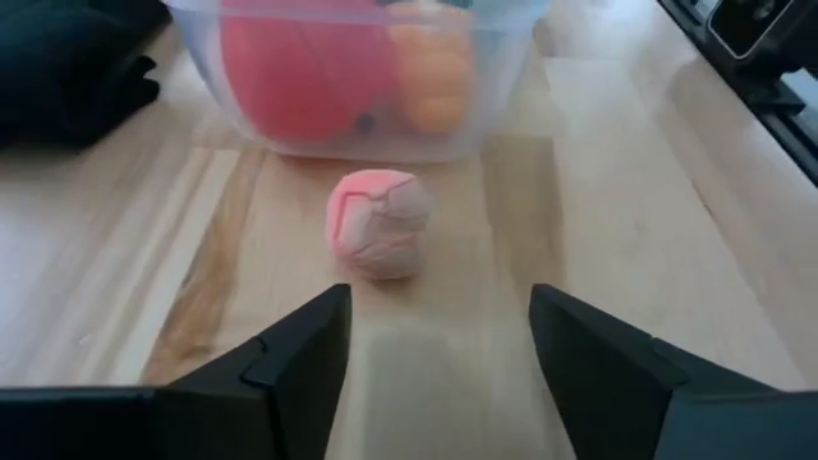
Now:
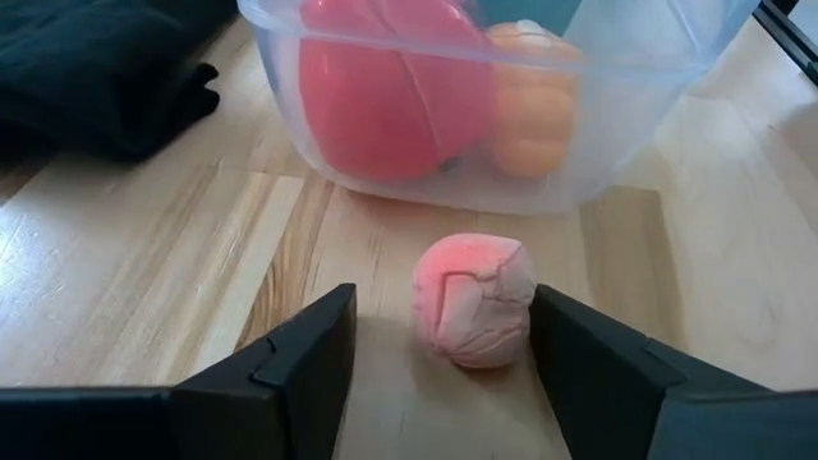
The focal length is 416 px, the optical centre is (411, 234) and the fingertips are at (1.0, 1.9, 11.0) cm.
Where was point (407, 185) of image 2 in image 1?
[328, 145]
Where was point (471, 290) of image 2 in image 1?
[364, 207]
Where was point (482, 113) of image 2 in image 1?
[381, 72]
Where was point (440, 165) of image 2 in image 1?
[354, 124]
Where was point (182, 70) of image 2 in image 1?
[122, 63]
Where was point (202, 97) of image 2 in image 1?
[143, 86]
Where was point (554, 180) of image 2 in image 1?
[458, 132]
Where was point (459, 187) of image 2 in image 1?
[378, 145]
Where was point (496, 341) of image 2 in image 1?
[386, 252]
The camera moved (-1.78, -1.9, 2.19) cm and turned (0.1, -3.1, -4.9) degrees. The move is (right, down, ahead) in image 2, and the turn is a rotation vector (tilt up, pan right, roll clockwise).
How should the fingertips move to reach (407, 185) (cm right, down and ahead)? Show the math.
Match in image 1: (328, 145)
Lens distortion: small
Corrected for the turn = (328, 145) rotated by (-0.1, 3.1, 4.9) degrees = (359, 141)
Disparity in x = 359 - 407 = -48 px
Pixels from centre = 359 - 411 = -52 px
Depth = (focal length * move right - pixels from centre * move ahead) / disparity = (416 * (-1.78) - (-52) * 2.19) / (-48) = (-740.48 - (-113.88)) / (-48) = -626.6 / (-48) = 13.1 cm
Right of the camera = (x - centre x) * depth / focal length = (407 - 411) * 13.1 / 416 = -0.1 cm
Down from the camera = (y - centre y) * depth / focal length = (185 - 234) * 13.1 / 416 = -1.5 cm
Offset = (right, down, depth) - fingertips = (-0.1, -1.5, 13.1) - (1.0, 1.9, 11.0) = (-1.1, -3.4, 2.1) cm
Between the fingers? no
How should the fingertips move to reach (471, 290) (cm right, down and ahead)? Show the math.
Match in image 1: (364, 207)
Lens distortion: small
Corrected for the turn = (364, 207) rotated by (-0.1, 3.1, 4.9) degrees = (389, 205)
Disparity in y = 205 - 290 = -85 px
Pixels from centre = 205 - 234 = -29 px
Depth = (focal length * move down - pixels from centre * move ahead) / disparity = (416 * (-1.9) - (-29) * 2.19) / (-85) = (-790.4 - (-63.51)) / (-85) = -726.89 / (-85) = 8.6 cm
Right of the camera = (x - centre x) * depth / focal length = (471 - 411) * 8.6 / 416 = 1.2 cm
Down from the camera = (y - centre y) * depth / focal length = (290 - 234) * 8.6 / 416 = 1.2 cm
Offset = (right, down, depth) - fingertips = (1.2, 1.2, 8.6) - (1.0, 1.9, 11.0) = (0.2, -0.7, -2.4) cm
Between the fingers? maybe
